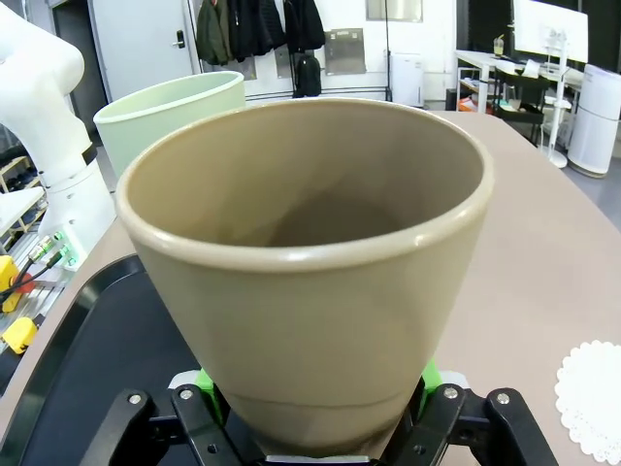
- Let me know the depth of the spot at pixel <377, 16>.
A) 154.6 cm
B) 306.8 cm
- B)
- How far does the camera sit from the spot at pixel <52, 390>?
A) 39.9 cm
B) 19.5 cm
C) 9.5 cm
- B)
- From where this photo was taken, how far away is the spot at pixel <462, 120>?
A) 94.4 cm
B) 267.0 cm
C) 158.8 cm
D) 56.2 cm
- D)
